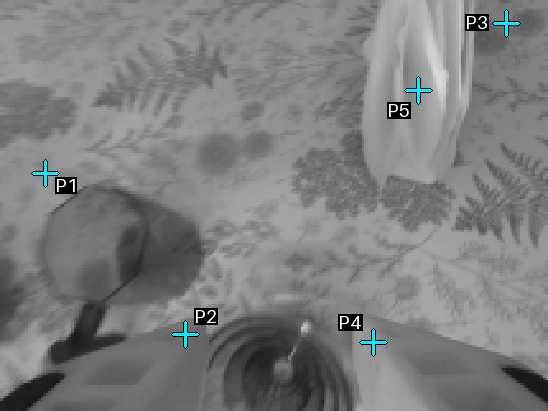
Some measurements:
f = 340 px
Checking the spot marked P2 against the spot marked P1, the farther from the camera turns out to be the spot marked P1.
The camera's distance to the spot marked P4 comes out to 8 centimetres.
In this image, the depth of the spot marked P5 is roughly 22 centimetres.
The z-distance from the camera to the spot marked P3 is 32 centimetres.
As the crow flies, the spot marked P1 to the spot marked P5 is 38 centimetres.
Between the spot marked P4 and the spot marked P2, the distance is 4 centimetres.
